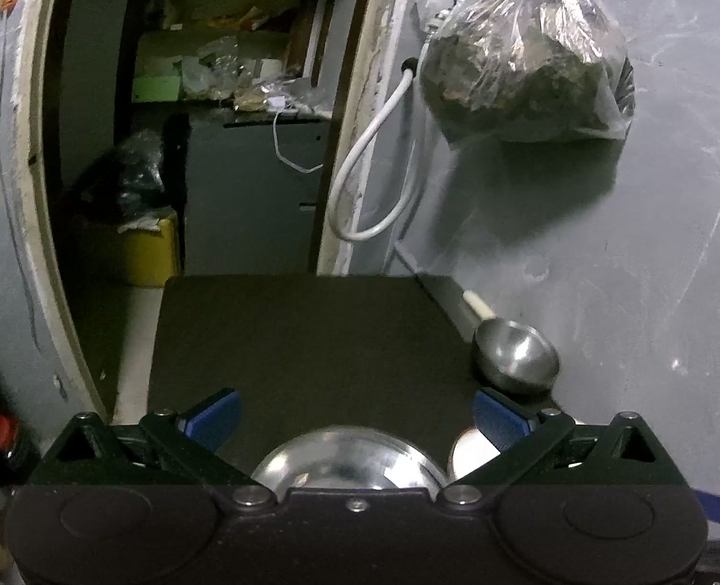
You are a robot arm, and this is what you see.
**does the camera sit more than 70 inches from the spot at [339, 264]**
no

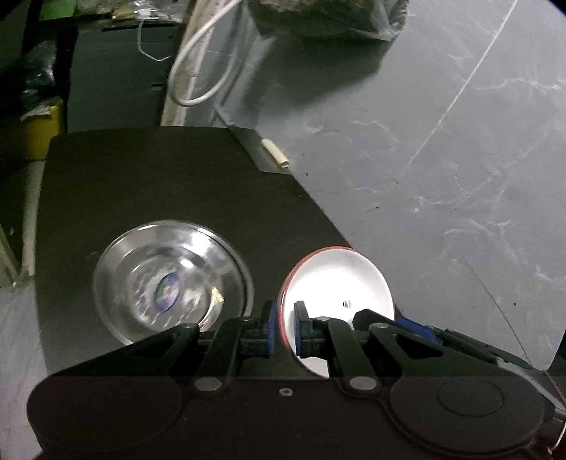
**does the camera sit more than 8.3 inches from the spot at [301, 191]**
yes

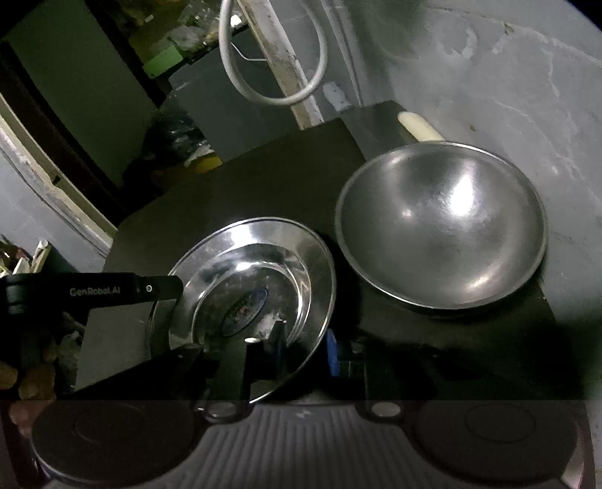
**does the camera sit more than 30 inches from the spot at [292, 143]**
no

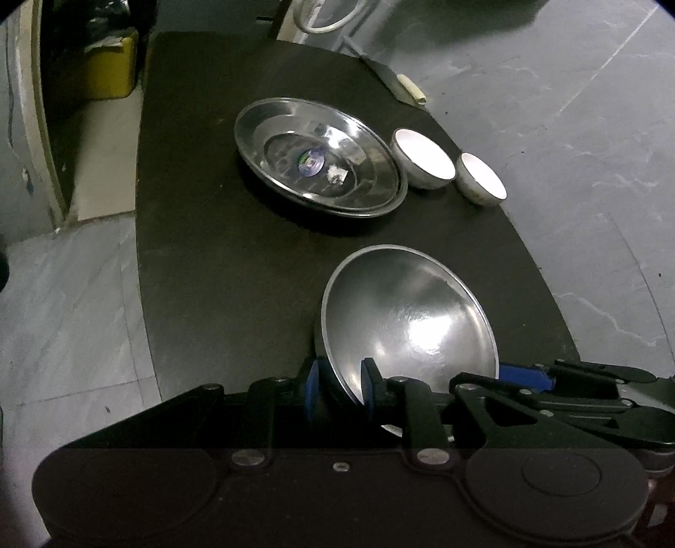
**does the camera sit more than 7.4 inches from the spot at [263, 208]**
yes

